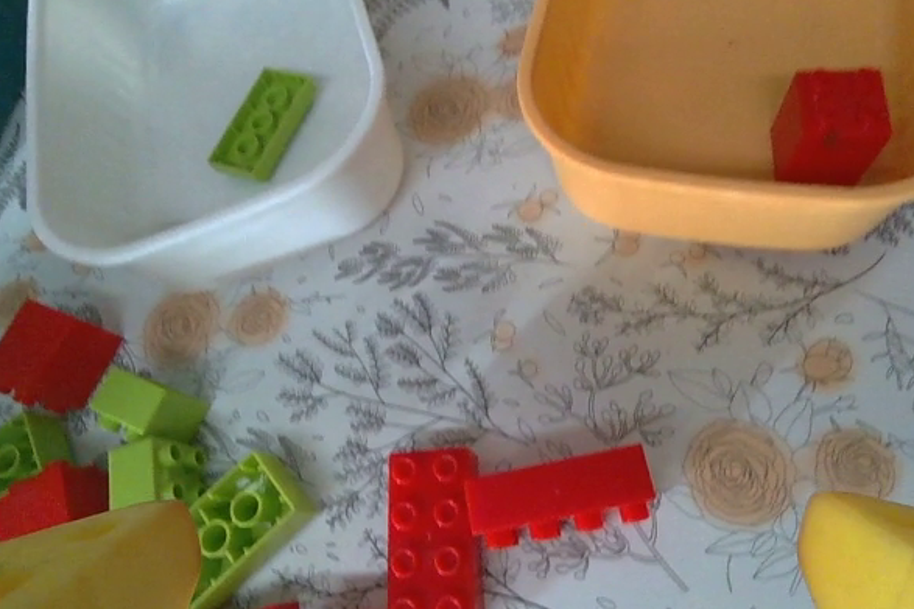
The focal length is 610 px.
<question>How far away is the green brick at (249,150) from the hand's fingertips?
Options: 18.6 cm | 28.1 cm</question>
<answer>28.1 cm</answer>
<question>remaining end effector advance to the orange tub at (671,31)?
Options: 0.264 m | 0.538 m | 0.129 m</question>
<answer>0.264 m</answer>
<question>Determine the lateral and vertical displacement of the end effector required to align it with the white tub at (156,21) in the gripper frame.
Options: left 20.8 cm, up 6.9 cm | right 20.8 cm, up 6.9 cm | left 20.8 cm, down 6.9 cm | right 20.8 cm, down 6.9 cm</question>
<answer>left 20.8 cm, up 6.9 cm</answer>
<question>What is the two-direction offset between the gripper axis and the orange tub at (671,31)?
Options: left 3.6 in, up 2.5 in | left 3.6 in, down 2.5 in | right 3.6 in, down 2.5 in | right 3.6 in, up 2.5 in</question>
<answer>right 3.6 in, up 2.5 in</answer>
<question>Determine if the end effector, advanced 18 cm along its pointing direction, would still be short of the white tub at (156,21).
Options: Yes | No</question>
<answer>Yes</answer>
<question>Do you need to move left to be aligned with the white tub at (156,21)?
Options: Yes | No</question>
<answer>Yes</answer>
